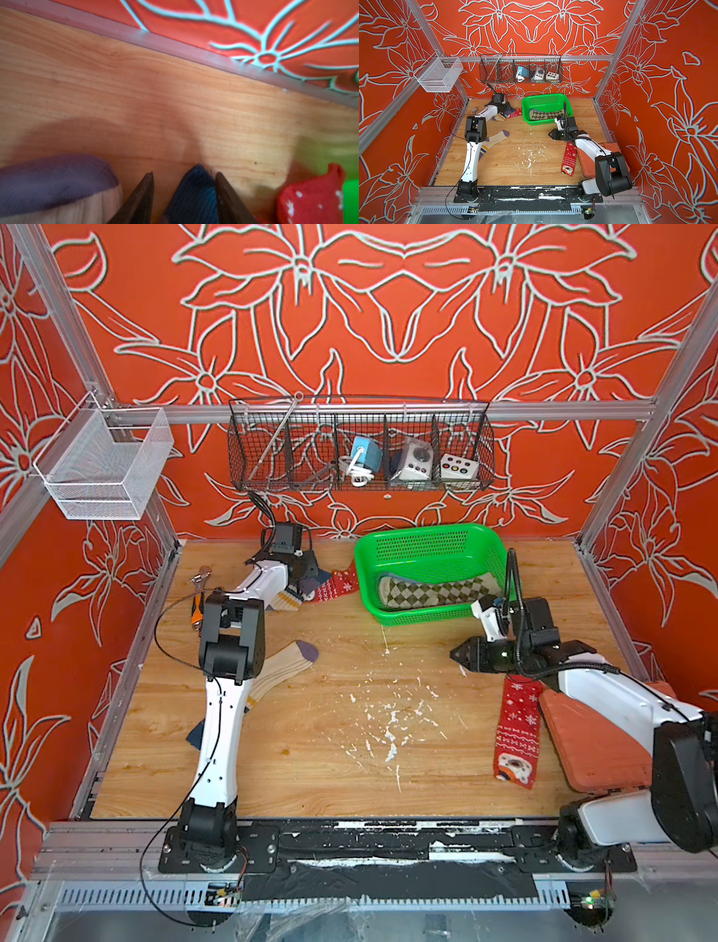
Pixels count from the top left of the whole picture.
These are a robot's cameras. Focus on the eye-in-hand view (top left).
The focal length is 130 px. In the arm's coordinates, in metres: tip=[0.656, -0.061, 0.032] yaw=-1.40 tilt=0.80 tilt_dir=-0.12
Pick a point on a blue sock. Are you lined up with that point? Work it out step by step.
Blue sock: pixel (194, 194)
Spot straight below the gripper: (179, 177)
Gap right in the image ≈ 0.011 m
Gap up in the image ≈ -0.010 m
Image right, in the arm's axes = (cos(yaw), sin(yaw)) = (cos(-1.40), sin(-1.40)) = (0.170, -0.985)
Image up, in the arm's axes = (-sin(yaw), cos(yaw)) = (0.985, 0.170)
Move = gap right × image right + gap up × image up = 0.011 × (0.170, -0.985) + (-0.010) × (0.985, 0.170) = (-0.008, -0.013) m
Goal = tip + move = (0.656, -0.061) + (-0.008, -0.013) = (0.648, -0.074) m
Distance to move = √((-0.008)² + (-0.013)²) = 0.015 m
Lined up (within 0.02 m)? 0.015 < 0.02, so yes
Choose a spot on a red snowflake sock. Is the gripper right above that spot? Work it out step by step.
Red snowflake sock: pixel (311, 197)
Spot straight below the gripper: (179, 177)
Gap right in the image ≈ 0.122 m
Gap up in the image ≈ -0.021 m
Image right, in the arm's axes = (cos(yaw), sin(yaw)) = (cos(-1.40), sin(-1.40)) = (0.170, -0.985)
Image up, in the arm's axes = (-sin(yaw), cos(yaw)) = (0.985, 0.170)
Move = gap right × image right + gap up × image up = 0.122 × (0.170, -0.985) + (-0.021) × (0.985, 0.170) = (0.000, -0.124) m
Goal = tip + move = (0.656, -0.061) + (0.000, -0.124) = (0.656, -0.185) m
Distance to move = √(0.000² + (-0.124)²) = 0.124 m
Lined up (within 0.02 m)? 0.124 ≥ 0.02, so no
